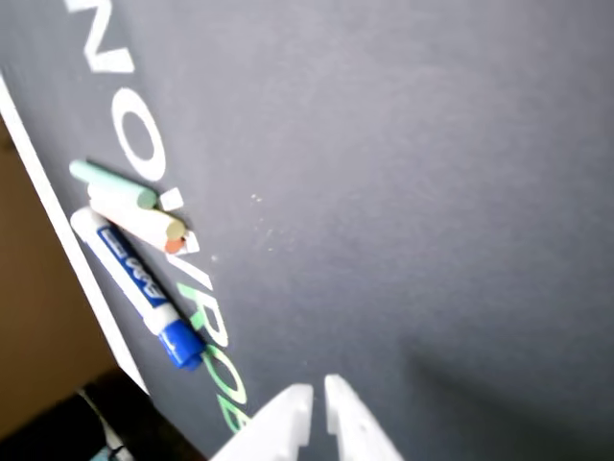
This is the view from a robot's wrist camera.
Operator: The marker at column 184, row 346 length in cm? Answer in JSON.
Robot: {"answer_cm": 12.0}
